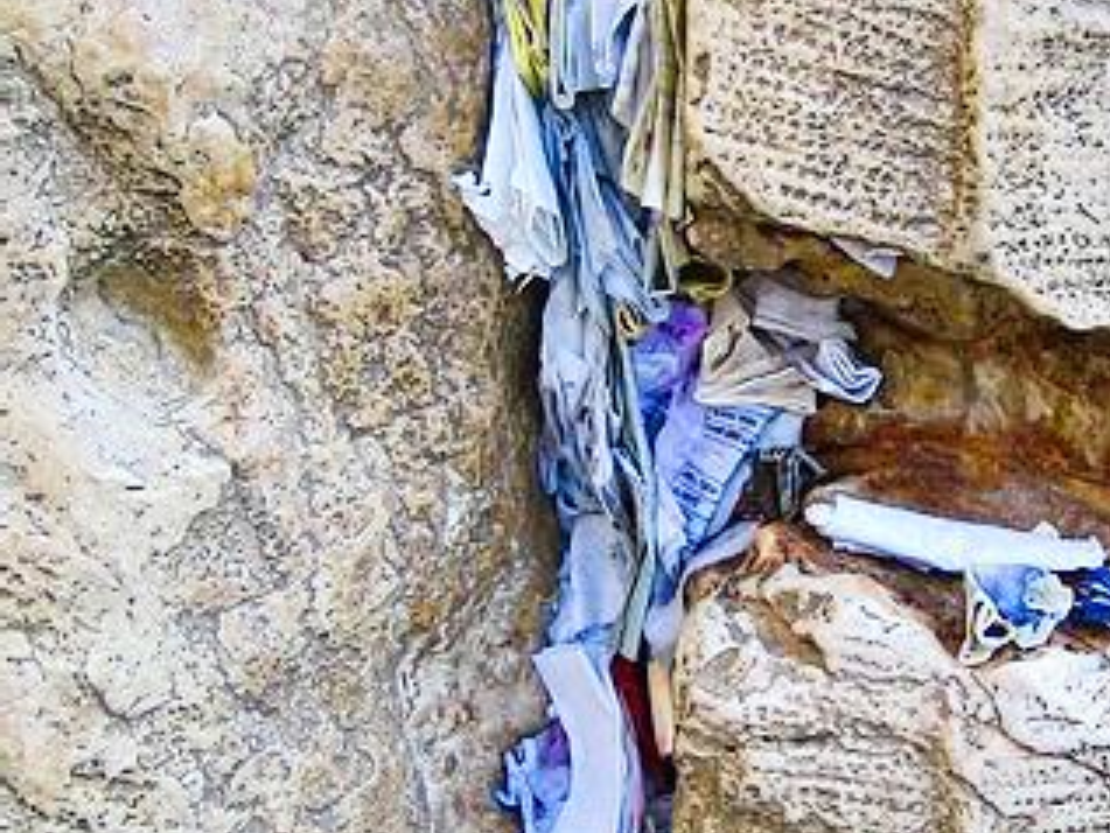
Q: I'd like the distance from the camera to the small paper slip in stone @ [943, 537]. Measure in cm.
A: I'd say 90.5 centimeters.
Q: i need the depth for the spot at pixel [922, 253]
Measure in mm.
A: Approximately 870 millimeters.
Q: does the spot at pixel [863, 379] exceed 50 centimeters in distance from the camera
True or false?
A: true
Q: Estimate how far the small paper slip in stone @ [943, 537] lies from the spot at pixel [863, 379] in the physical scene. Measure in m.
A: 0.056 meters
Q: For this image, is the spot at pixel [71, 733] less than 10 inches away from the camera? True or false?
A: false
